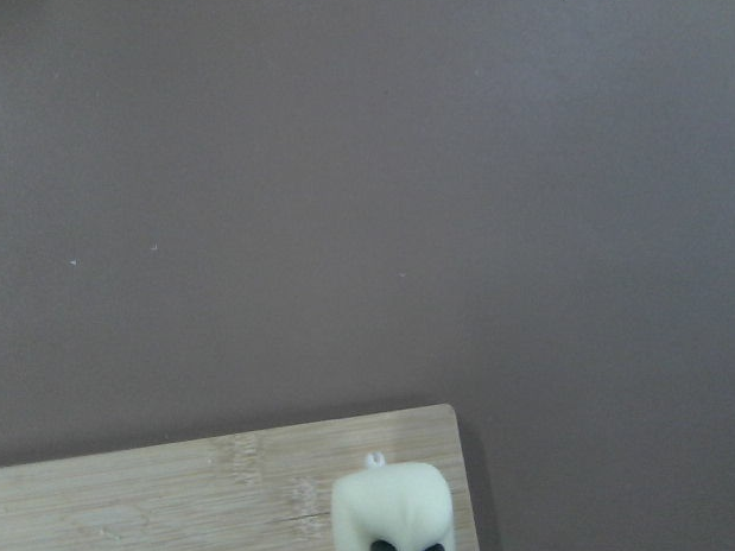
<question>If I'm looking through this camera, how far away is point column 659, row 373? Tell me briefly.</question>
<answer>Estimated at 25.0 cm.</answer>
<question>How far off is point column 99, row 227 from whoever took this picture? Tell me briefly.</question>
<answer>Estimated at 25.8 cm.</answer>
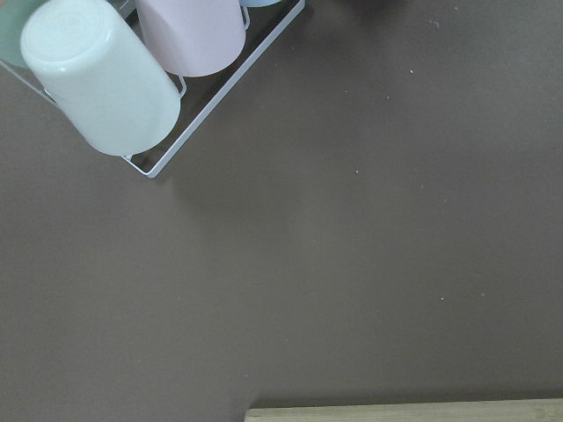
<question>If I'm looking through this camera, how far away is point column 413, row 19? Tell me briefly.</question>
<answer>Estimated at 39.0 cm.</answer>
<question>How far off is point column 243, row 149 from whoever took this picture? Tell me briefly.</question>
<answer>Estimated at 37.5 cm.</answer>
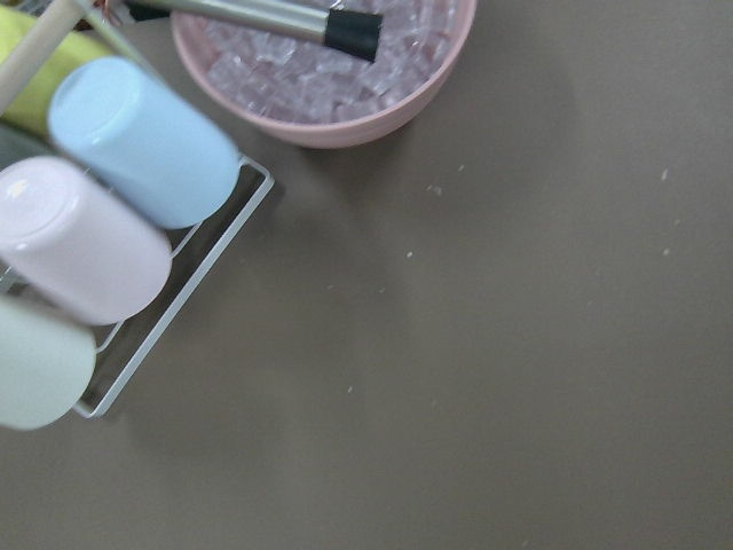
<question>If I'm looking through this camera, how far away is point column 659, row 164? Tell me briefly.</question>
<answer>Estimated at 38.8 cm.</answer>
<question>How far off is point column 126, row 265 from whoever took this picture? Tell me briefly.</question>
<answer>Estimated at 29.4 cm.</answer>
